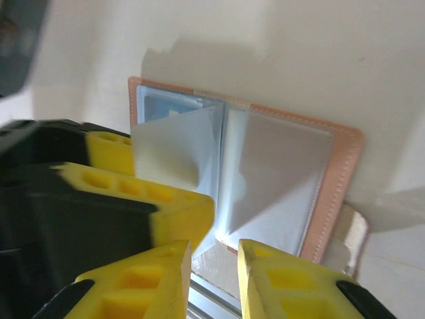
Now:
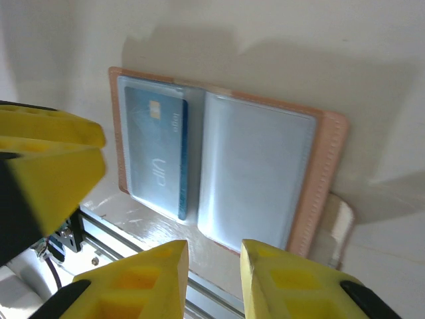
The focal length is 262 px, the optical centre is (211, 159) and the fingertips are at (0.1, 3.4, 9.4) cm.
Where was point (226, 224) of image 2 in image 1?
[240, 231]
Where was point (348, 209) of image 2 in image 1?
[361, 218]
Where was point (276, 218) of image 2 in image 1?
[291, 227]
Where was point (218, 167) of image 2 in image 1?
[235, 175]
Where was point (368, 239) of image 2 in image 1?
[381, 248]
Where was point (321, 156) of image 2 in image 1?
[336, 168]
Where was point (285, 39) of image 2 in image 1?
[303, 57]
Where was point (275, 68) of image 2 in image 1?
[292, 83]
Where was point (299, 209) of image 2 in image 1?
[313, 218]
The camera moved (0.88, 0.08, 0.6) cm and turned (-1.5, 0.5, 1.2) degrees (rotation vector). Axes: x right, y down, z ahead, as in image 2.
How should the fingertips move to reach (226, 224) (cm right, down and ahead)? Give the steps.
In image 1: (240, 231)
Lens distortion: small
Without the rotation = (240, 231) rotated by (1.5, -0.5, -1.2) degrees = (239, 223)
Disparity in x = 239 - 226 = 13 px
Pixels from centre = 239 - 211 = 28 px
Depth = (focal length × move right - pixels from centre × move ahead) / disparity = (262 × 0.88 - 28 × 0.6) / 13 = (230.56 - 16.8) / 13 = 213.76 / 13 = 16.4 cm
Right of the camera = (x - centre x) × depth / focal length = (226 - 211) × 16.4 / 262 = 0.9 cm
Down from the camera = (y - centre y) × depth / focal length = (224 - 159) × 16.4 / 262 = 4.1 cm
From the fingertips = (right, down, depth) - fingertips = (0.9, 4.1, 16.4) - (0.1, 3.4, 9.4) = (0.8, 0.7, 7.0) cm
If I closed now, would that point be between the fingertips? no
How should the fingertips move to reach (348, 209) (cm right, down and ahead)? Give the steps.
In image 1: (361, 218)
Lens distortion: small, but the point shifts too little to triangulate reliably
Depth by eye ≈ 12.4 cm
Right of the camera = (x - centre x) × depth / focal length = (348 - 211) × 12.4 / 262 = 6.5 cm
Down from the camera = (y - centre y) × depth / focal length = (209 - 159) × 12.4 / 262 = 2.4 cm
From the fingertips = (right, down, depth) - fingertips = (6.5, 2.4, 12.4) - (0.1, 3.4, 9.4) = (6.4, -1.0, 3.0) cm
If I closed now, would that point be between the fingertips? no
